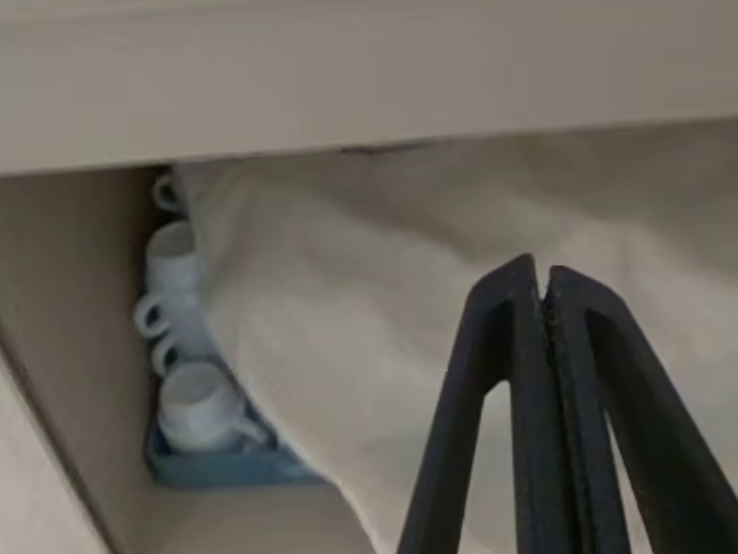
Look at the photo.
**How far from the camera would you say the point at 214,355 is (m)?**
0.912 m

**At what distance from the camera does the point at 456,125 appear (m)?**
0.562 m

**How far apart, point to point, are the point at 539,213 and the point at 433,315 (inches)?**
4.3 in

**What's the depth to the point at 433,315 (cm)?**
80.7 cm

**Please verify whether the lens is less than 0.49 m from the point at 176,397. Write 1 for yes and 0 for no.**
0

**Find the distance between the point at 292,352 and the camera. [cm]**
82.9 cm

